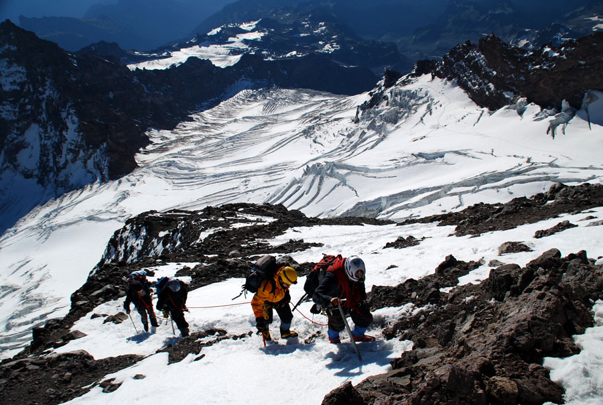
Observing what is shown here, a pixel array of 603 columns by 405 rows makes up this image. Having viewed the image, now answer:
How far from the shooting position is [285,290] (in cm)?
558

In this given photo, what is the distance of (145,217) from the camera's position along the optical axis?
75.7 ft

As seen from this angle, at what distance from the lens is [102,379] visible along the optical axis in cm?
536

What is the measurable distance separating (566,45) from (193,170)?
57.8 metres

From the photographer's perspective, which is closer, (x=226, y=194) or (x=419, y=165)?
(x=419, y=165)

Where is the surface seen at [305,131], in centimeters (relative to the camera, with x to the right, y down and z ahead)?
(85, -1387, 6919)

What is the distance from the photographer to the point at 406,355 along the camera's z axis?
386 centimetres

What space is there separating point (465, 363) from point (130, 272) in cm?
1102

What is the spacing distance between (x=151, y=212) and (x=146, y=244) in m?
8.83

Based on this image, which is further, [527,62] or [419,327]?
[527,62]

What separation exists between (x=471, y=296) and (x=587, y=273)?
1314mm

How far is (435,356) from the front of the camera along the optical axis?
355cm

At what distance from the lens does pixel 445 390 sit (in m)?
2.68

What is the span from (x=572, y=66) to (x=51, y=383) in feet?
135

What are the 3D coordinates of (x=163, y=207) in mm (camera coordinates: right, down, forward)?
(-21092, 770, 54031)

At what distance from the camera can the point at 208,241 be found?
53.4 ft

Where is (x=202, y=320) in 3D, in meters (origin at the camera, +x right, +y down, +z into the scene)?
(-1.94, 2.32, 6.93)

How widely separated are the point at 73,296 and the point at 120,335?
4.15m

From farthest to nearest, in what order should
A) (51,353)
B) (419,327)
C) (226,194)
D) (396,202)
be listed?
(226,194) → (396,202) → (51,353) → (419,327)

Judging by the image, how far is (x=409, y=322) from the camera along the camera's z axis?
16.1 ft

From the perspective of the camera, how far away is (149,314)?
301 inches

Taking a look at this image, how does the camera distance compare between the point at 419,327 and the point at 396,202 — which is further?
the point at 396,202

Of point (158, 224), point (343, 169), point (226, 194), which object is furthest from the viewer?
point (226, 194)
